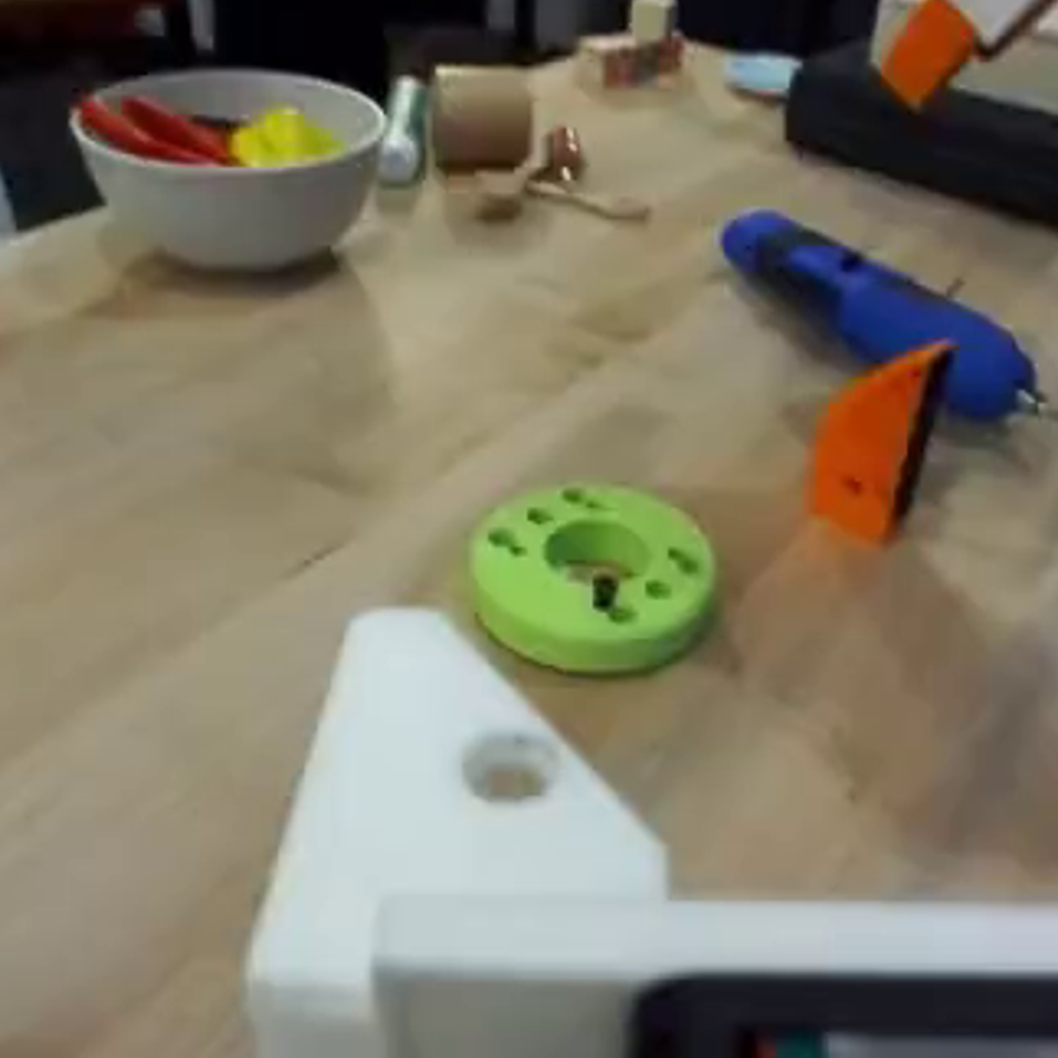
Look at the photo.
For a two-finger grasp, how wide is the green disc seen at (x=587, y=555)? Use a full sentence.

In reality, the green disc seen at (x=587, y=555) is 8.3 cm wide.

